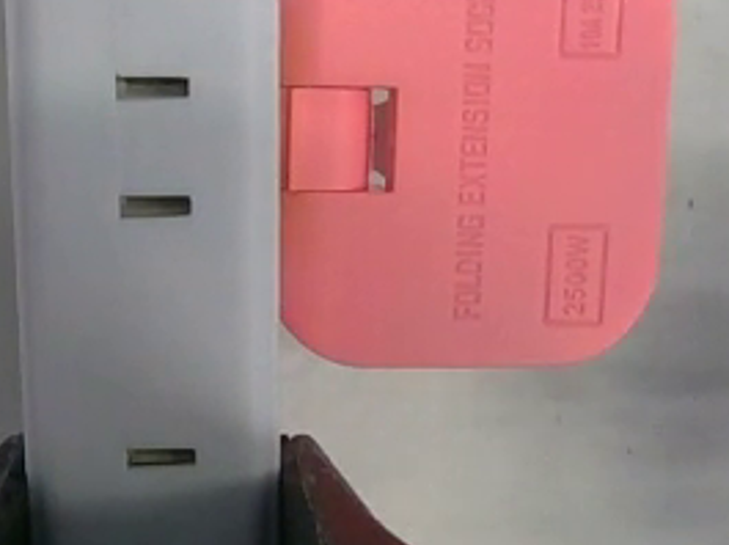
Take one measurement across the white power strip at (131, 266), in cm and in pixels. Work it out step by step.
Physical span ≈ 2.9 cm
Opposite edges: (19, 269), (277, 263)
Span in pixels = √((277 - 19)² + (269 - 263)²) = 258 px
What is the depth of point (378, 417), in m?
0.238
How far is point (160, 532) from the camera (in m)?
0.124
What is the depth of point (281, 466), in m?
0.129
